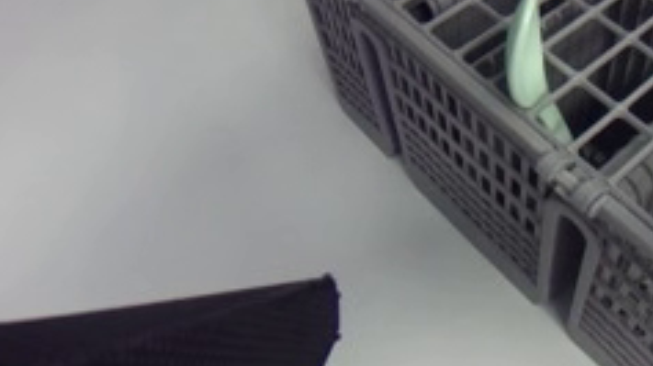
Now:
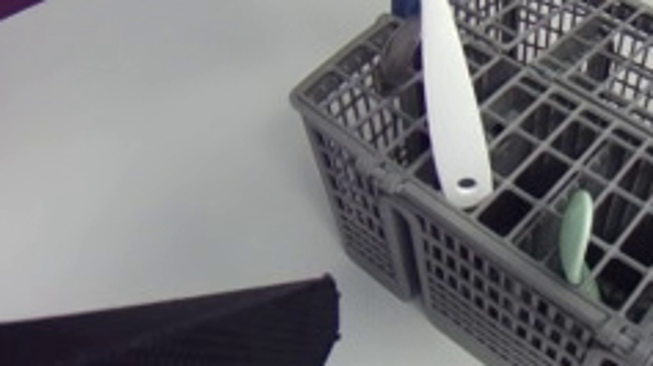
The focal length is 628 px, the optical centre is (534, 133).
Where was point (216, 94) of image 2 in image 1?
[148, 32]
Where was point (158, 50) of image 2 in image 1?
out of view
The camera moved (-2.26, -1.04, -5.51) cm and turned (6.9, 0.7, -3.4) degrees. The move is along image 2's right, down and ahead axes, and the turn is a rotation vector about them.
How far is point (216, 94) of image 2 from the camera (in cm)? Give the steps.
Match in image 1: (148, 32)
Lens distortion: too large to triangulate
Depth by eye: about 39.6 cm
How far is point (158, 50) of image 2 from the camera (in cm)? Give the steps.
Match in image 1: out of view, so can't triangulate
Depth by eye: about 42.4 cm
